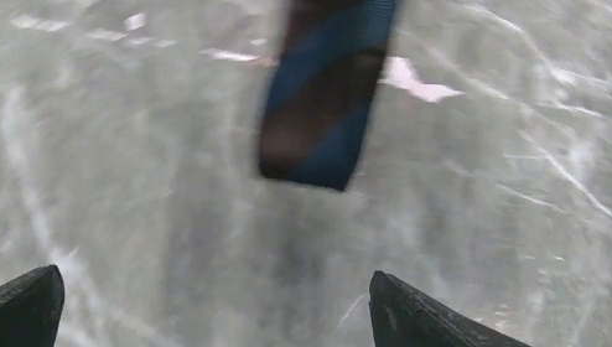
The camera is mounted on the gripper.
### please estimate depth for point (x=404, y=174)
0.242 m

### How far away does point (x=165, y=311) sit from the point where this was shot?
0.235 m

### How far from point (x=413, y=217) is point (x=506, y=105)?
0.062 m

### Depth estimate for point (x=485, y=101), please.
0.245 m

